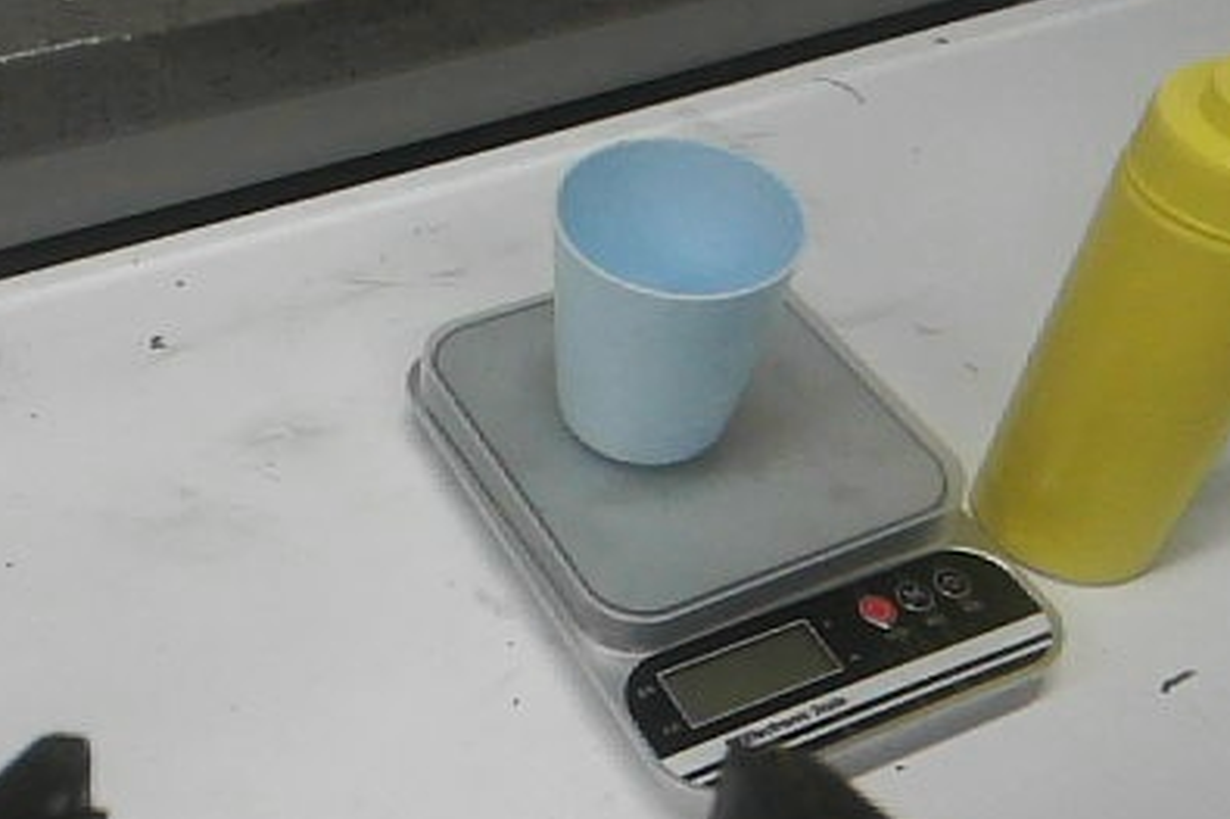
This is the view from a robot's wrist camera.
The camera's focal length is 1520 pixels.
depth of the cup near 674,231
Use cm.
48.1
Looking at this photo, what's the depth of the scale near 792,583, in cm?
47.5
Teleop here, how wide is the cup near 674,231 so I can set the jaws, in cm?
6.6
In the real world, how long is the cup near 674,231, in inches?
3.9
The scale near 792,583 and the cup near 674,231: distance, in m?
0.116
